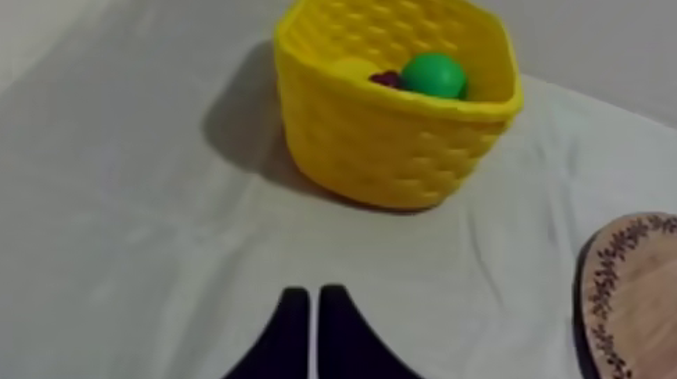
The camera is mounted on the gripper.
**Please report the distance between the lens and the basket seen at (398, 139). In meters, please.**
0.363 m.

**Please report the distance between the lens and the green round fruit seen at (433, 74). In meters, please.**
0.467 m.

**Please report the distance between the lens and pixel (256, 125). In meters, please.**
0.471 m.

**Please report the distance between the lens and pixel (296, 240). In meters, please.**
0.378 m.

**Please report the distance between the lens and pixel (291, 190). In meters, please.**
0.416 m.

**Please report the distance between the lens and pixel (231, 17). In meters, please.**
0.639 m.

